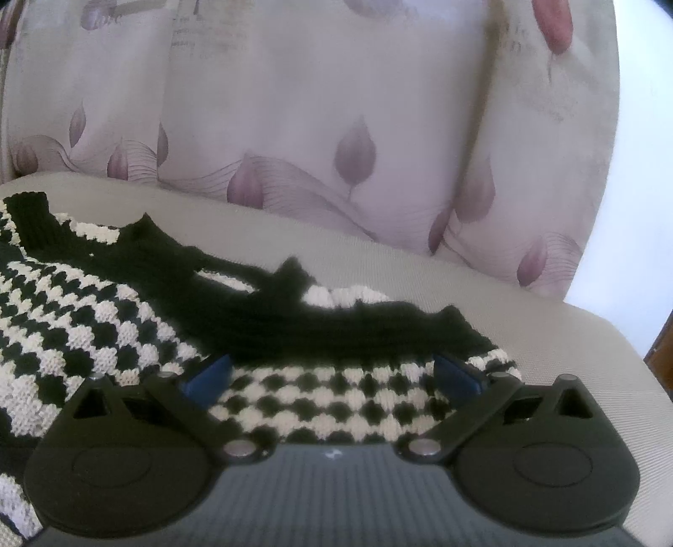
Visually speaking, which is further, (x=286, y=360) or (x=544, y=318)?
(x=544, y=318)

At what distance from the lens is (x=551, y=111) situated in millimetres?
276

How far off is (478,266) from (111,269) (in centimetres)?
41.4

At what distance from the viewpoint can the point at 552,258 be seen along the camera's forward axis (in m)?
0.391

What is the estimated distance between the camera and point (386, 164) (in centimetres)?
37.7

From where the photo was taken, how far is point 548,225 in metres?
0.363

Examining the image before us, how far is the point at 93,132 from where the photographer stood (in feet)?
1.259

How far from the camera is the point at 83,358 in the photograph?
93 millimetres

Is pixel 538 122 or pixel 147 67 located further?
pixel 147 67

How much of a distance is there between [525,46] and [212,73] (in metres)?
0.387

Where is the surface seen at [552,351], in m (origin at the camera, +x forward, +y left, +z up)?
(0.265, -0.225, -0.069)

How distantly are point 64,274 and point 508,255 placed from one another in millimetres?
472

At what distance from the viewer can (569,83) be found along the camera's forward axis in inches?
9.89

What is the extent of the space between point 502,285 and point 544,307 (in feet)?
0.228

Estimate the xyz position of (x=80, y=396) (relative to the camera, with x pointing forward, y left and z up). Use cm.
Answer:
(6.1, 6.8, -3.0)

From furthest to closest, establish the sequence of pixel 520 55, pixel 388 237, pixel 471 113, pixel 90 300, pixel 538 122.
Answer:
1. pixel 388 237
2. pixel 471 113
3. pixel 538 122
4. pixel 520 55
5. pixel 90 300

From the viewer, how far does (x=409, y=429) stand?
12.8 cm

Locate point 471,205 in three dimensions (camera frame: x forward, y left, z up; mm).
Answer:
(358, -170, 96)

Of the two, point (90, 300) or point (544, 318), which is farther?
point (544, 318)

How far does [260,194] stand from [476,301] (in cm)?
30.6

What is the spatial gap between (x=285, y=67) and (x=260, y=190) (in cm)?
17.1

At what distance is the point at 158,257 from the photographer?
16.3 centimetres

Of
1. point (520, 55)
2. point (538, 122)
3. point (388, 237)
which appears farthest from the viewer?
point (388, 237)
